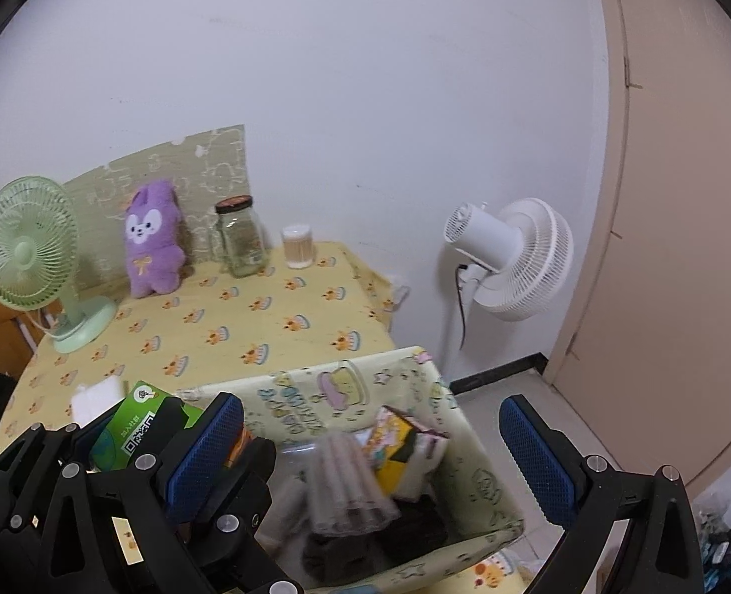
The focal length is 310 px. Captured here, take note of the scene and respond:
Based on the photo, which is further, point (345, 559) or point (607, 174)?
point (607, 174)

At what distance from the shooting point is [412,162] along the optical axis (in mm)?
643

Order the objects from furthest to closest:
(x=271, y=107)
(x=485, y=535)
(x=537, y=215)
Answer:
(x=537, y=215)
(x=271, y=107)
(x=485, y=535)

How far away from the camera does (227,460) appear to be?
0.087 meters

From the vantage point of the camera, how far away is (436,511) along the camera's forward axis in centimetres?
17.5

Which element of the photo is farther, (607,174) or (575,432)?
(575,432)

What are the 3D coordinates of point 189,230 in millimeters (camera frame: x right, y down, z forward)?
(-381, -147, 579)

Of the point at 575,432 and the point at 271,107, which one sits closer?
the point at 271,107

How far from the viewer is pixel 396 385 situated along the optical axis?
0.236 meters

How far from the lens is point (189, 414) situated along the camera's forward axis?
0.108m

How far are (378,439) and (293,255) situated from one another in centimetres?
41.7

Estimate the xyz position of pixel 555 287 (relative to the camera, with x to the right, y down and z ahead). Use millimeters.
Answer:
(371, -23, 522)

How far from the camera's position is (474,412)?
1.102m

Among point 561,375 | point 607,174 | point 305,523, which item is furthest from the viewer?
point 561,375

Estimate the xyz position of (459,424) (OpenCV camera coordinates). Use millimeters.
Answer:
(57, 77, 170)

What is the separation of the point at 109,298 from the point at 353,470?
62.6cm

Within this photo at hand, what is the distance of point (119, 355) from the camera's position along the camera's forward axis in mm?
363

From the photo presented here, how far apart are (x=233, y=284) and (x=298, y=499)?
0.426 meters

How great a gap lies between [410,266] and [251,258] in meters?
0.405

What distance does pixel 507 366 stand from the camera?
1.179 meters

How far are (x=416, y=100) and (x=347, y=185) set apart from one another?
0.251 m

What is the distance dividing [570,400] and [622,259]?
0.650 metres

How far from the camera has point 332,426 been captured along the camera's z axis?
0.236m
